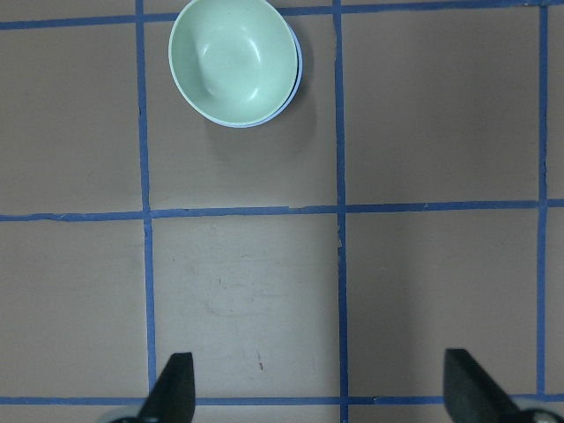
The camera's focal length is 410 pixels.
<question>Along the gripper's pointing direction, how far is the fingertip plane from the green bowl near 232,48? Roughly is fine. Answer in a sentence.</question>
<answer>The remaining forward travel before the fingers are even with the green bowl near 232,48 is 35cm.</answer>
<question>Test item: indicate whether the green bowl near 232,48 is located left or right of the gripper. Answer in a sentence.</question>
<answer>Measured against the claw, the green bowl near 232,48 lies left.</answer>
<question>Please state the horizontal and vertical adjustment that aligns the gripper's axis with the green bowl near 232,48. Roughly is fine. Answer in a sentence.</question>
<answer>The alignment correction needed for the green bowl near 232,48 in gripper coordinates is 8cm left and 22cm up.</answer>
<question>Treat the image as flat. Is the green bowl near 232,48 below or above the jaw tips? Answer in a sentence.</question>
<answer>In the image, the green bowl near 232,48 is above the jaw tips.</answer>
